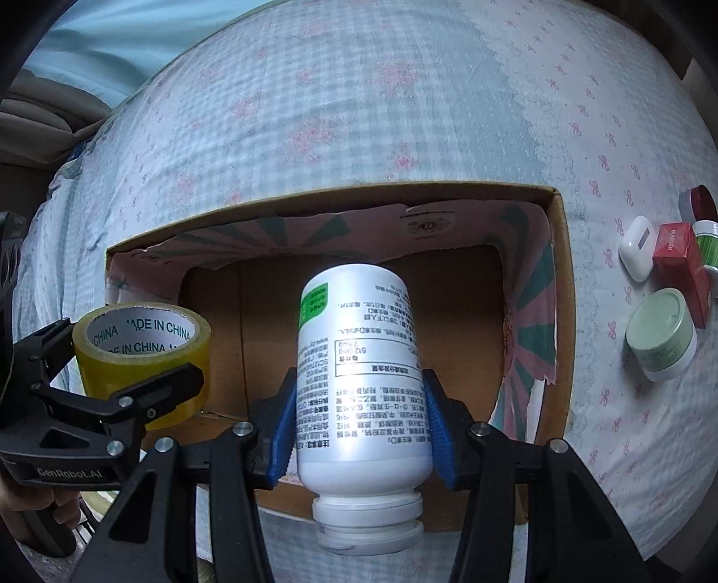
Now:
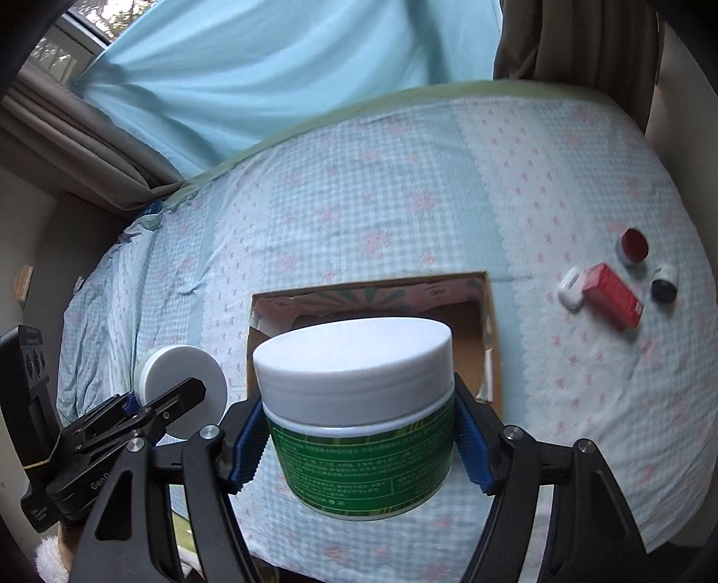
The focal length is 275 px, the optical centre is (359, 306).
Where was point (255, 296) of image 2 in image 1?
[110, 252]
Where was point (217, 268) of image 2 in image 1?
[116, 210]
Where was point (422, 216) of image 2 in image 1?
[394, 96]
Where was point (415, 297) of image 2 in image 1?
[375, 233]
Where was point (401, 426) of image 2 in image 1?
moved
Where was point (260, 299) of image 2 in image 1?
[118, 255]
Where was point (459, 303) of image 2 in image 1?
[461, 248]
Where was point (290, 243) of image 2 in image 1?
[190, 159]
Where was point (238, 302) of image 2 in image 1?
hidden
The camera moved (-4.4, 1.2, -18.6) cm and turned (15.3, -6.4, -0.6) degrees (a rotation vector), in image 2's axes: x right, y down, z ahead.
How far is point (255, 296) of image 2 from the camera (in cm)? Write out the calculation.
Match in image 1: (110, 252)
Lens distortion: too large to triangulate
Estimated depth ≈ 37.5 cm
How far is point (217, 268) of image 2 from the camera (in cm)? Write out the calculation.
Match in image 1: (116, 210)
Lens distortion: too large to triangulate
Estimated depth ≈ 56.7 cm
